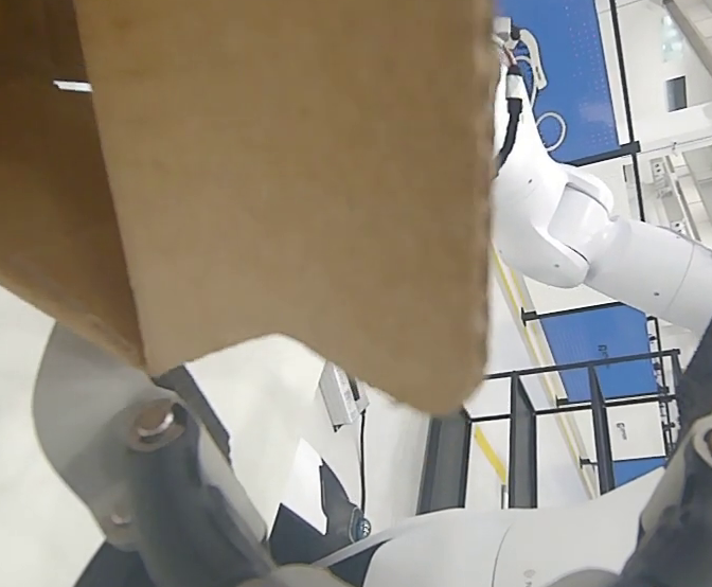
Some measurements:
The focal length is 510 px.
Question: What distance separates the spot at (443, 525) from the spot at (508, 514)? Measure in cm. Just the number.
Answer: 7.6

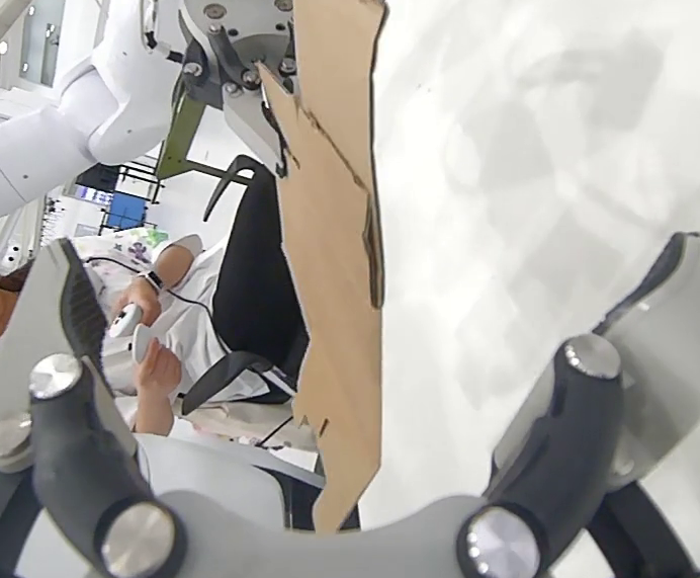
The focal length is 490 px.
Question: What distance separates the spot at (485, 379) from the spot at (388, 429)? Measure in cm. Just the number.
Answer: 13.6

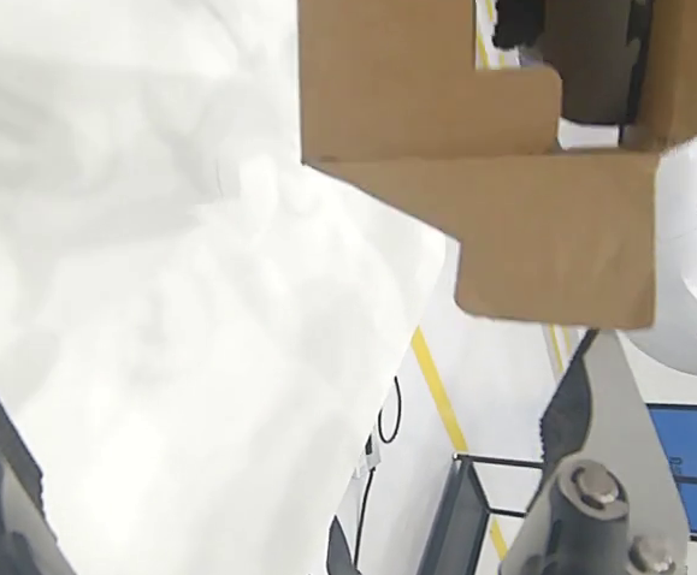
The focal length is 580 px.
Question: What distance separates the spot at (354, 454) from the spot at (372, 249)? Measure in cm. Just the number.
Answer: 19.6

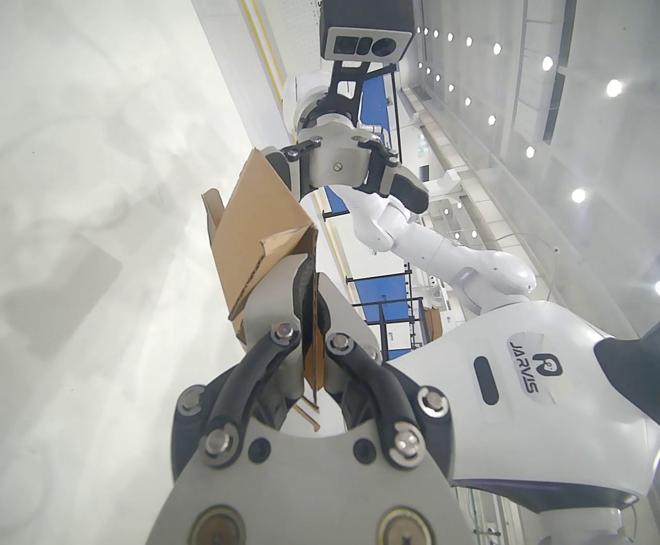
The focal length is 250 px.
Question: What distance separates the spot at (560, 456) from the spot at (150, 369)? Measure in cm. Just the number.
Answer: 49.1

